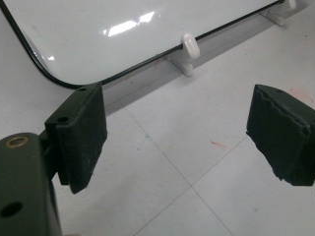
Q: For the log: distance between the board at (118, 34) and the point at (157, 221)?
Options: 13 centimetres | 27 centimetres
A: 13 centimetres
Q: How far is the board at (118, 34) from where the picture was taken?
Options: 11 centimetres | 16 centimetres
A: 16 centimetres
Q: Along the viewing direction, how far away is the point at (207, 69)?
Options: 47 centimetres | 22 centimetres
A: 22 centimetres
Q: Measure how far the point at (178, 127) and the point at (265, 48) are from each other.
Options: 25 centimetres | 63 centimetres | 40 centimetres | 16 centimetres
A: 16 centimetres
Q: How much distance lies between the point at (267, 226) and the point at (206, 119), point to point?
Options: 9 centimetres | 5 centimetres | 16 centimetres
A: 9 centimetres
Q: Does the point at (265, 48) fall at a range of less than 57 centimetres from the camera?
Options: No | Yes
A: Yes
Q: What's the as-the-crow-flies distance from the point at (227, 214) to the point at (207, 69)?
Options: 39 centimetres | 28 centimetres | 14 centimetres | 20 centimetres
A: 14 centimetres
